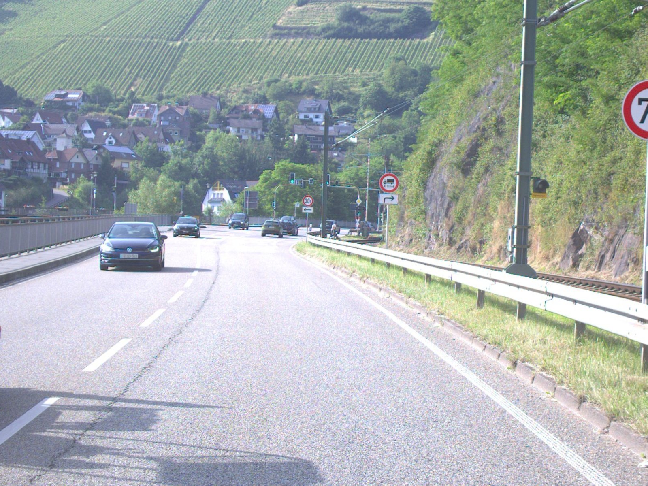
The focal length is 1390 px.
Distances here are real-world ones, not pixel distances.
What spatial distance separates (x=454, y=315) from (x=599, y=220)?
29.5m

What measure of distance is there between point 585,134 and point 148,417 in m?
41.5

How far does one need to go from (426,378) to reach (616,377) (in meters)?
2.82

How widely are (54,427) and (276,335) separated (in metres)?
8.08

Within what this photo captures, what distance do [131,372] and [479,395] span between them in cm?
372

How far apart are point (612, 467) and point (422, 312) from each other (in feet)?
46.3

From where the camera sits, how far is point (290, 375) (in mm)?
13633

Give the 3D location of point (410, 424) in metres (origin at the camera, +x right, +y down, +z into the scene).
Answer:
(0.65, 1.35, 10.41)

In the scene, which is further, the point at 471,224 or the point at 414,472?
the point at 471,224

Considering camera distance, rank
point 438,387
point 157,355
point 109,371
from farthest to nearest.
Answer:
1. point 157,355
2. point 109,371
3. point 438,387

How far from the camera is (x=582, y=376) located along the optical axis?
1163cm

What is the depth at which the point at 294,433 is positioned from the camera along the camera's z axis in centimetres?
996

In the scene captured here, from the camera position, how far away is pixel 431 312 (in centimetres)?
2262

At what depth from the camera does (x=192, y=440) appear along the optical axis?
9.60 meters

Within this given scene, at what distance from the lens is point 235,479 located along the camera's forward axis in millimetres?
8137

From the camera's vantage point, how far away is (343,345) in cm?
1700

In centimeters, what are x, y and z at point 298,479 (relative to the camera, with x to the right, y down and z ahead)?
(-15, 136, 805)

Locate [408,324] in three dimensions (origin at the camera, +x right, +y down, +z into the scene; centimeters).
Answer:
(122, 117, 2018)

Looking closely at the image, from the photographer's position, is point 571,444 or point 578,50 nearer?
point 571,444

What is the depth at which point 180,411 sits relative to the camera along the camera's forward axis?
432 inches

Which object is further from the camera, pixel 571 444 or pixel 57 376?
pixel 57 376

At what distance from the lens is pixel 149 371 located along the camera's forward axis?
1394 cm

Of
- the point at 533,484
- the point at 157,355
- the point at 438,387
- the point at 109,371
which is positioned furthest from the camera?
the point at 157,355
